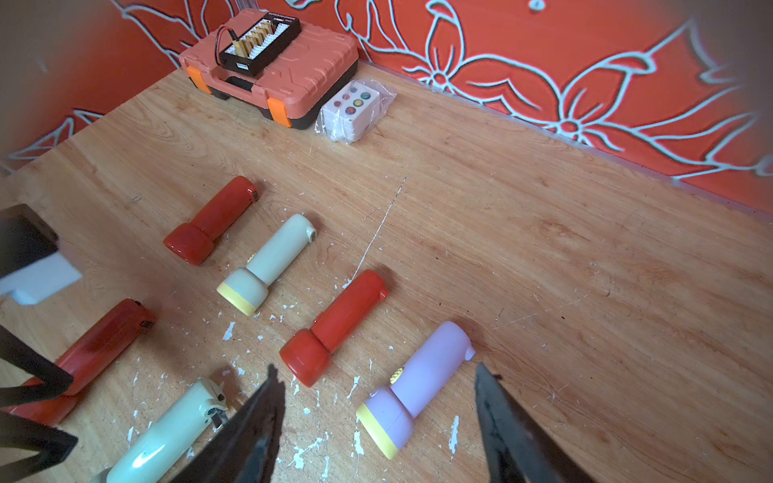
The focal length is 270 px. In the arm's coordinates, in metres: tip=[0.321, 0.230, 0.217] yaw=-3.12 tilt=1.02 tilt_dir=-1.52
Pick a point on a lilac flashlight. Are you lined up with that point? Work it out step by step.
Lilac flashlight: at (418, 368)
Spot straight below the gripper: (386, 405)
Gap right in the picture ≈ 0.031 m
Gap up in the picture ≈ 0.028 m
Picture right, in the arm's axes = (cos(yaw), sin(yaw)) = (cos(-3.12), sin(-3.12)) = (-1.000, -0.022)
Picture up, in the arm's axes = (-sin(yaw), cos(yaw)) = (0.022, -1.000)
Move = gap right · picture right + gap up · picture up = 0.031 · (-1.000, -0.022) + 0.028 · (0.022, -1.000) = (-0.030, -0.029) m
New position = tip + move = (0.321, 0.230) + (-0.030, -0.029) = (0.291, 0.201) m
Distance to move = √((-0.030)² + (-0.029)²) = 0.042 m
Lined up (within 0.02 m)? 0.042 ≥ 0.02, so no
